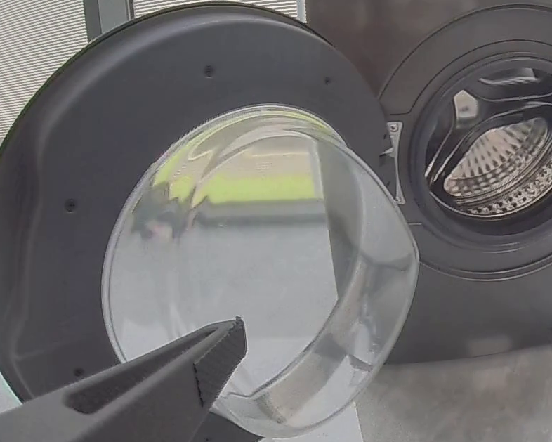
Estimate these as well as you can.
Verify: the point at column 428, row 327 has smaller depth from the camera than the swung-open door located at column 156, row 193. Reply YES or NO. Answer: NO
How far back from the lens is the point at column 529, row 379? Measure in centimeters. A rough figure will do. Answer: ~60 cm
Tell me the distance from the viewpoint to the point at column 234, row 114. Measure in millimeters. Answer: ~283 mm
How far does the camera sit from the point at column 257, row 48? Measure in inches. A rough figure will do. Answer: ~11 in
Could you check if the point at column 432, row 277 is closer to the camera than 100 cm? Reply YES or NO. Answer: YES
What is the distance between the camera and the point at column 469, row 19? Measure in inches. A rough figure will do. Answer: ~14 in
